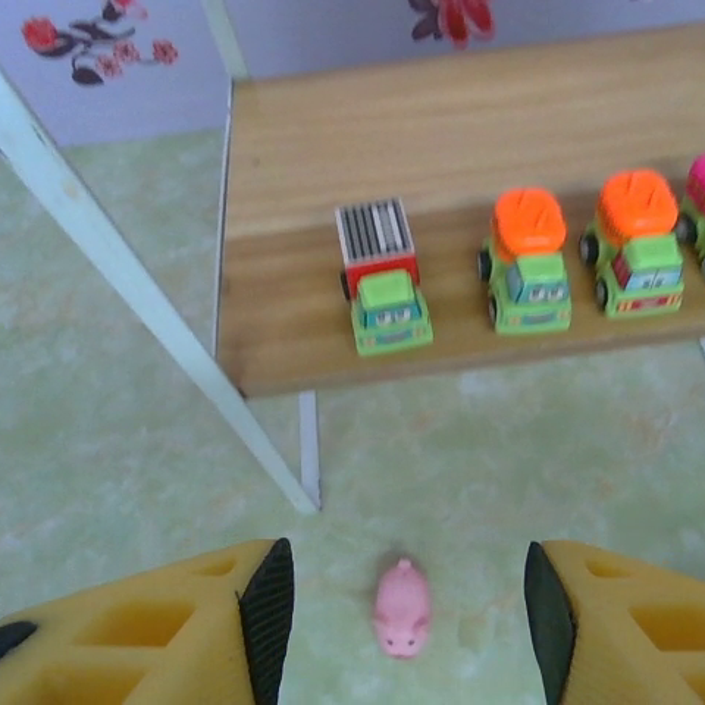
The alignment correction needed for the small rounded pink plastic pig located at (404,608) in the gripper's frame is 3mm left and 197mm down.
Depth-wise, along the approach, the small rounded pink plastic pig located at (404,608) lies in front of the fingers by 133mm.
